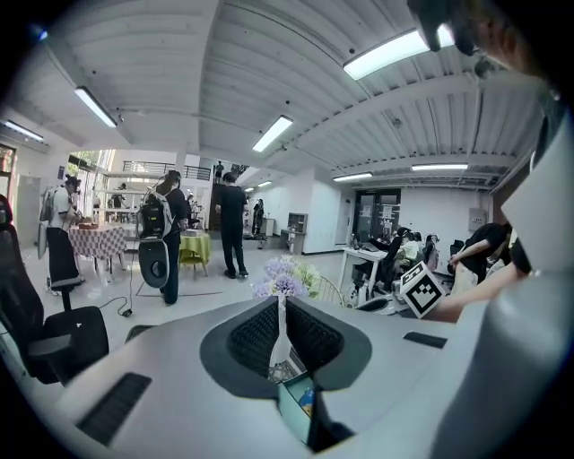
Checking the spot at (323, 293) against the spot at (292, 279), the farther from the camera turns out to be the spot at (323, 293).
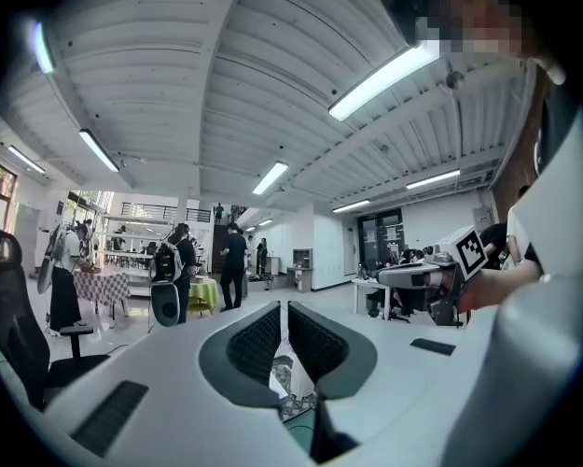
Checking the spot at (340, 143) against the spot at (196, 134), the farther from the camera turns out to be the spot at (340, 143).
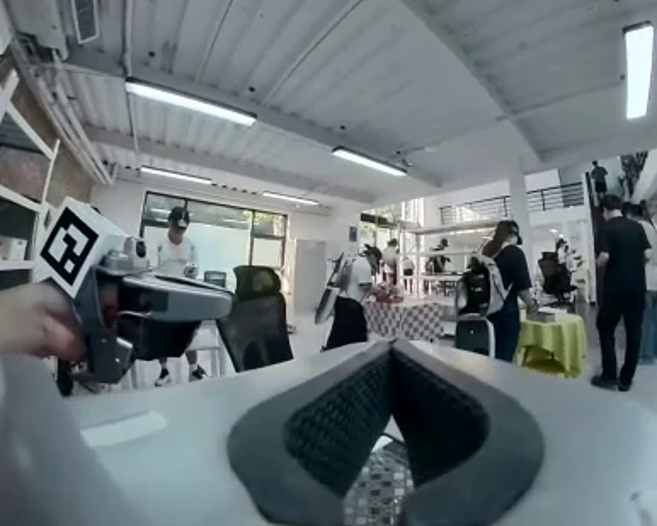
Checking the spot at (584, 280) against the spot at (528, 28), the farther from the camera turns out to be the spot at (584, 280).
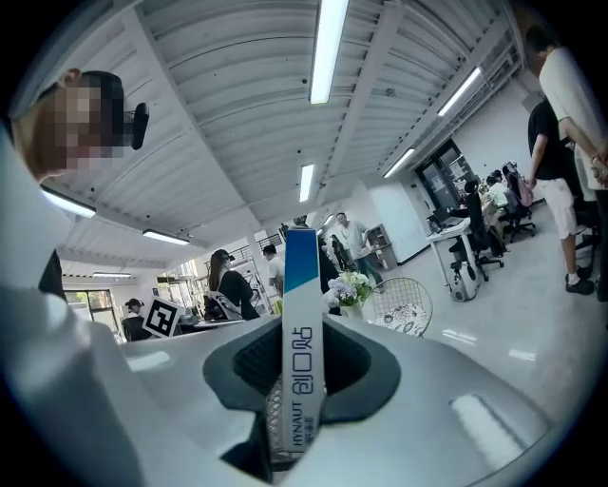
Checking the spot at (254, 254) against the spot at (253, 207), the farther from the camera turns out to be the spot at (254, 254).
